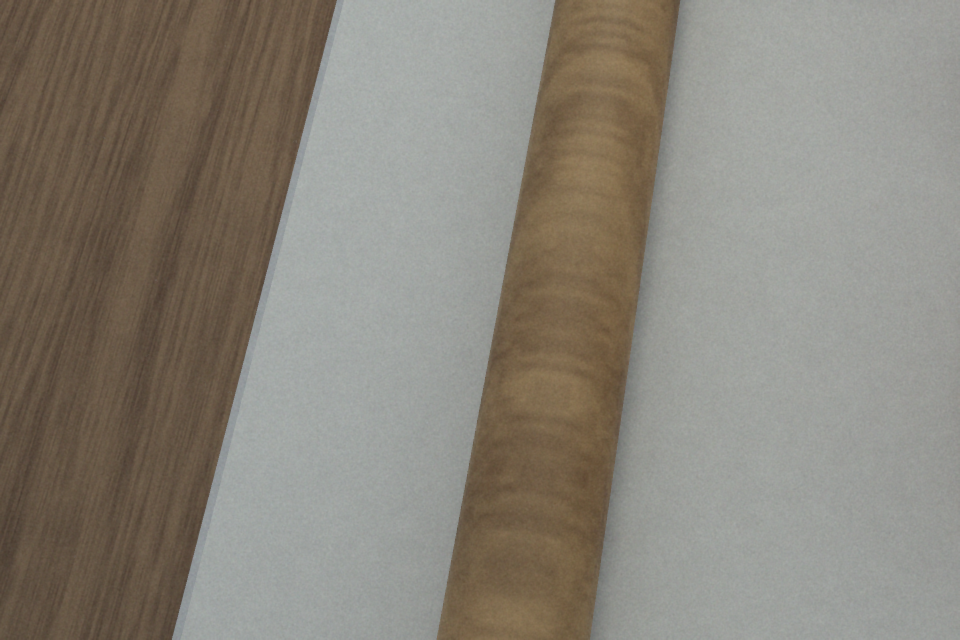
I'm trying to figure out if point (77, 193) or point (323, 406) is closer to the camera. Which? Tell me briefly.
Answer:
point (323, 406)
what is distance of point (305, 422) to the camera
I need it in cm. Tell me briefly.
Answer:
Close to 30.2 centimeters.
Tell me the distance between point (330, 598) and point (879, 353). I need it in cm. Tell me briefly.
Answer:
Looks like 11.2 centimeters.
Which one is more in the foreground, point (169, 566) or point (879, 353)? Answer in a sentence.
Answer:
It's point (879, 353).
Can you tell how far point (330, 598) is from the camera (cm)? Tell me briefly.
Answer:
28.6 centimeters, roughly.
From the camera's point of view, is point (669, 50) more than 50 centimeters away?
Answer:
no
